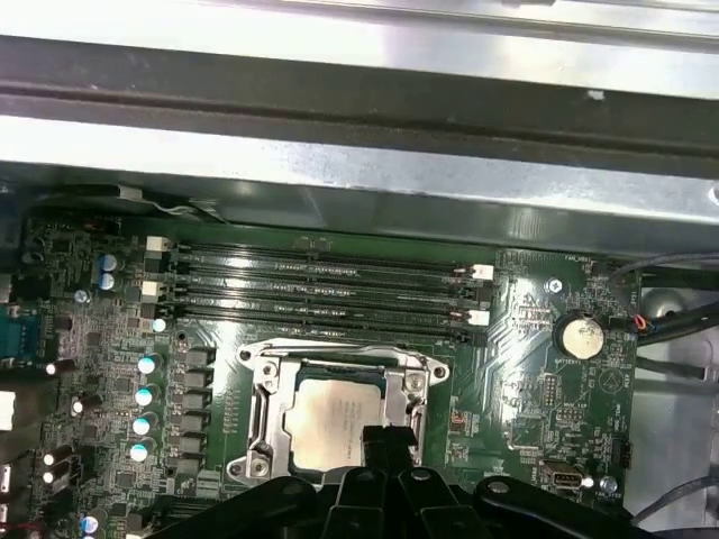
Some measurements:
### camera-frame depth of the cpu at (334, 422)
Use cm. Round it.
21

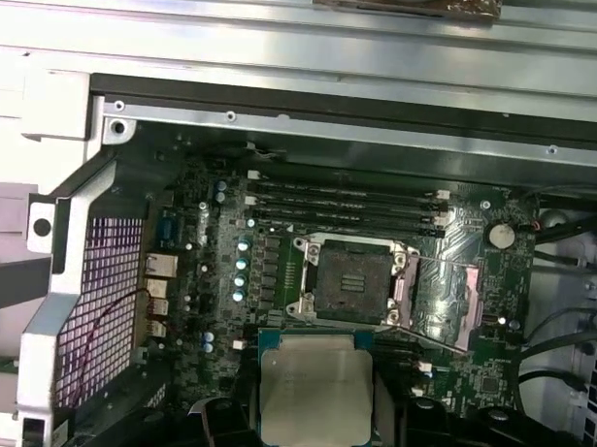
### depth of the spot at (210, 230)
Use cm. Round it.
32

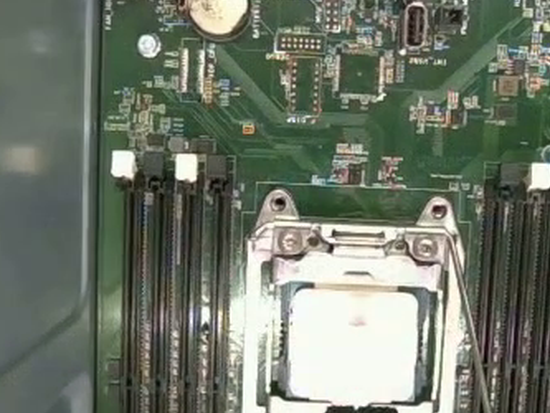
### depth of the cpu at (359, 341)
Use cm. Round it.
23

